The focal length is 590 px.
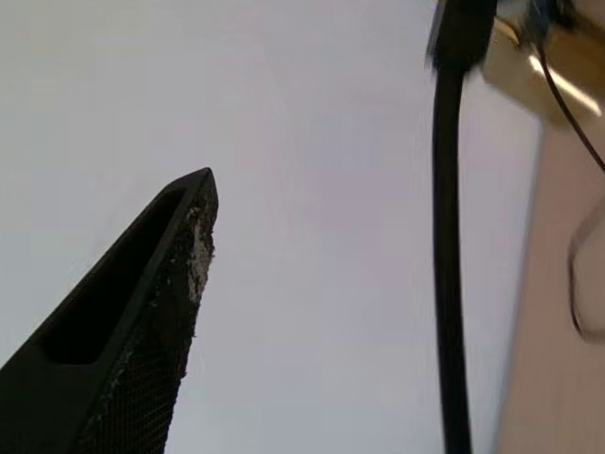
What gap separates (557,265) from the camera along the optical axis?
55.8 centimetres

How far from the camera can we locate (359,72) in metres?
0.59

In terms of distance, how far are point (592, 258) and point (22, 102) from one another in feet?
1.61

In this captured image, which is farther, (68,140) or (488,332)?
(488,332)

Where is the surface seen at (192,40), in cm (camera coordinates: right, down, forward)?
(-9.6, -16.4, 53.5)

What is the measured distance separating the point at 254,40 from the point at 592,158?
1.160 ft

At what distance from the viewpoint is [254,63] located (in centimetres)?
55.2

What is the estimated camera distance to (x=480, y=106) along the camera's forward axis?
0.65 metres

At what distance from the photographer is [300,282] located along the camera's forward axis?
0.51m

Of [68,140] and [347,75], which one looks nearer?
[68,140]

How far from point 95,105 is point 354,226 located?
23.5 cm

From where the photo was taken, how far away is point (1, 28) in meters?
0.47

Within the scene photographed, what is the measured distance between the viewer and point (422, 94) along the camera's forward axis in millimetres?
619

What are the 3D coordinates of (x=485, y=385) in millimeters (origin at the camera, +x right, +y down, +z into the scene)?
(173, 150, 551)

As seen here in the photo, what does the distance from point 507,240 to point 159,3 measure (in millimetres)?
405

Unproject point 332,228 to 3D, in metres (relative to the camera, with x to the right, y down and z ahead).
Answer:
(0.027, 0.001, 0.535)

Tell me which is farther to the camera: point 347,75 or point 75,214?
point 347,75

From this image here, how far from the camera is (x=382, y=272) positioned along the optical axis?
54.1 cm

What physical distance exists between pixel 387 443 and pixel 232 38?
15.04 inches

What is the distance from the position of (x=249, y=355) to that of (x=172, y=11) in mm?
304

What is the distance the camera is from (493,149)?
635 mm
